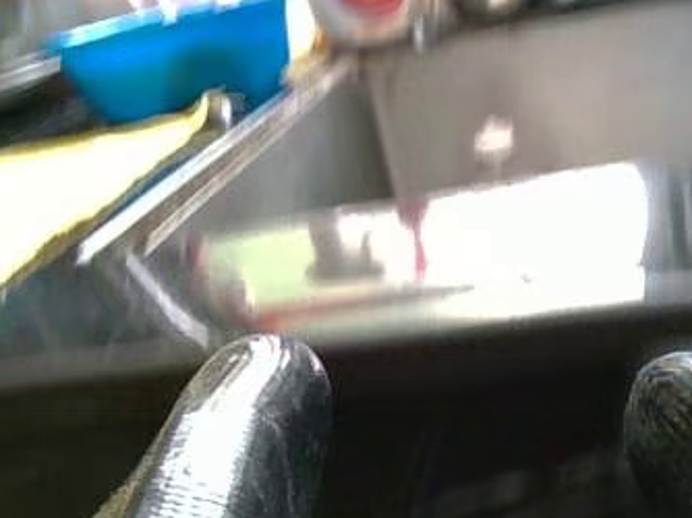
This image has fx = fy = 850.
ok so the spot at (206, 65) and the spot at (257, 220), which one is further away from the camera in this shot
It's the spot at (206, 65).
At what distance from the camera does the spot at (494, 67) appear? Measure in cm.
Roughly 65.3 centimetres from the viewpoint.
Find the distance between the spot at (655, 160) and the spot at (349, 150). Measure in cm.
25.4 centimetres
Depth estimate for the spot at (349, 150), please. Measure in cm.
Looks like 59.5 centimetres.
Work out how far the spot at (504, 158) is from the camera's viewpoint. Measure in cm.
Depth: 59.9 centimetres.
Distance from the spot at (257, 220) to the spot at (342, 100)? Measure in cm.
It comes to 20.5 centimetres.
